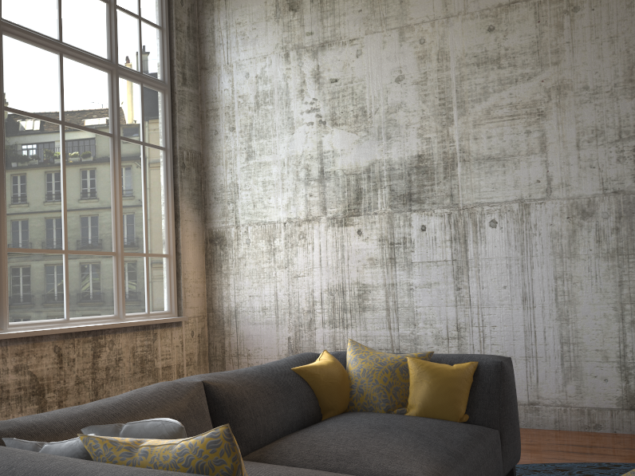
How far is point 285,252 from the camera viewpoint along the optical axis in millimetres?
6819

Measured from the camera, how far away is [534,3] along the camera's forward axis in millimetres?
5949

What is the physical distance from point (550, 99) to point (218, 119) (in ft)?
10.5

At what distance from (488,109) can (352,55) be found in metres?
1.38

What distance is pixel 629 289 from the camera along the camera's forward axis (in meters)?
5.54

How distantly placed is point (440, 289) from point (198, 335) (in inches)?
97.4

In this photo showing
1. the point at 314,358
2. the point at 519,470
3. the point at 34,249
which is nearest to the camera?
the point at 314,358

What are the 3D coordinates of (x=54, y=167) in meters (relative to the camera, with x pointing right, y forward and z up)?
(-2.07, 5.52, 0.56)

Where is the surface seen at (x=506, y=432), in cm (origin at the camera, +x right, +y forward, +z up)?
(93, 349, -96)

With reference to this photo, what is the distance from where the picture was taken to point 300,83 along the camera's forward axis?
6.84 metres

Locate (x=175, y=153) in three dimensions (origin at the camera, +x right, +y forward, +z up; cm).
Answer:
(-139, 693, 83)

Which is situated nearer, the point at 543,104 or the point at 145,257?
the point at 543,104

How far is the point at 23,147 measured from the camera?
5.25 m

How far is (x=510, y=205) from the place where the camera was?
5946 mm

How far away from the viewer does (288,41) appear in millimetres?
6912

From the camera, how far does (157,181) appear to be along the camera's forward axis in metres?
6.71

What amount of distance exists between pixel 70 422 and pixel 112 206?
4061 mm

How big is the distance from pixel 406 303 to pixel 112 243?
2.63 metres

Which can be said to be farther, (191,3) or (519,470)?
(191,3)

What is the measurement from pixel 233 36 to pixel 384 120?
1.90 m

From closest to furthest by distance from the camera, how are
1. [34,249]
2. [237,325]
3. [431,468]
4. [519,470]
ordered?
[431,468], [519,470], [34,249], [237,325]

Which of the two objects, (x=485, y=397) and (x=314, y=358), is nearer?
(x=485, y=397)

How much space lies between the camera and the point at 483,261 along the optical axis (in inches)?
237
